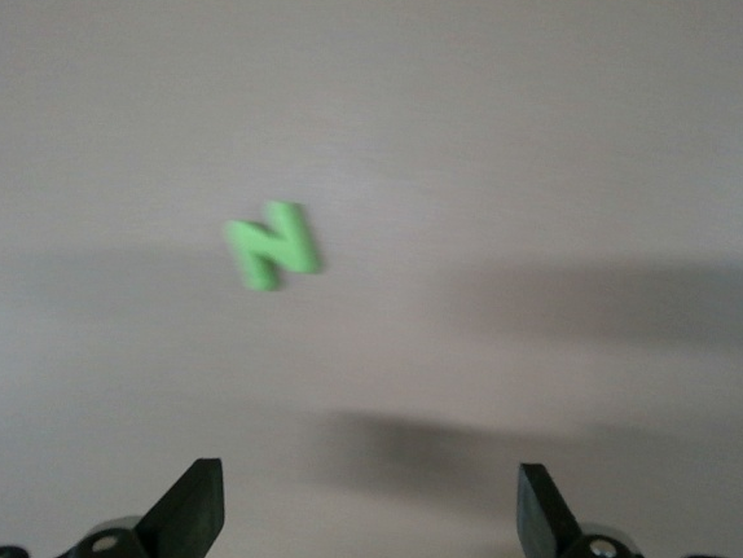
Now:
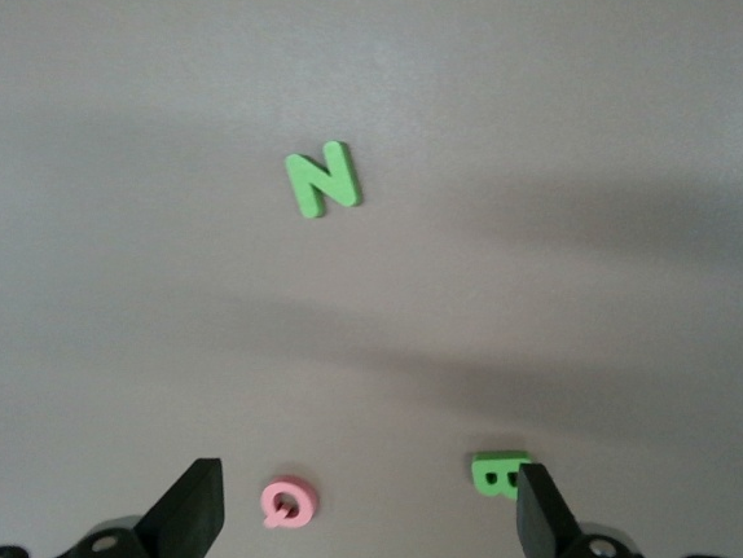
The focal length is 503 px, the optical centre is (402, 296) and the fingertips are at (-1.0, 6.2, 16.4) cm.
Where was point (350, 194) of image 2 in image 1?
[304, 260]
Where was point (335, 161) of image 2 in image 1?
[285, 224]
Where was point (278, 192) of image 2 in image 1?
[219, 265]
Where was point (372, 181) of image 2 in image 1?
[327, 245]
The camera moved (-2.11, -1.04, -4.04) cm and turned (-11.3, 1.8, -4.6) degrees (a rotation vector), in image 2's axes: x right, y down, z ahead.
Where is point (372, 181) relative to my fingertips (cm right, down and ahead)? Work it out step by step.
Same point in image 1: (327, 245)
Lens distortion: small
Corrected for the turn = (327, 245) rotated by (11.3, -1.8, 4.6) degrees = (316, 134)
Disparity in x = 316 - 372 = -56 px
Pixels from centre = 316 - 402 = -86 px
Depth = (focal length · move right - pixels from centre · move ahead) / disparity = (503 · (-2.11) - (-86) · (-4.04)) / (-56) = (-1061.33 - 347.44) / (-56) = -1408.77 / (-56) = 25.2 cm
Right of the camera = (x - centre x) · depth / focal length = (372 - 402) · 25.2 / 503 = -1.5 cm
Down from the camera = (y - centre y) · depth / focal length = (181 - 296) · 25.2 / 503 = -5.8 cm
Offset = (right, down, depth) - fingertips = (-1.5, -5.8, 25.2) - (-1.0, 6.2, 16.4) = (-0.5, -12.0, 8.8) cm
Between the fingers? no
